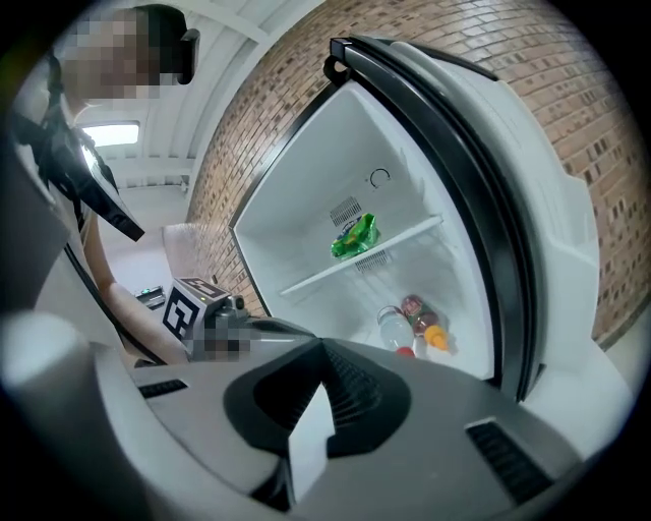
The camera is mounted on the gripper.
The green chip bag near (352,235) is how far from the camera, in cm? 24.3
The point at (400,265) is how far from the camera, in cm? 34.2
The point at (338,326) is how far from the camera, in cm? 43.6
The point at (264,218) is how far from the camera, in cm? 34.9
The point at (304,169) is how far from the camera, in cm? 25.1
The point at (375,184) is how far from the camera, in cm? 32.4
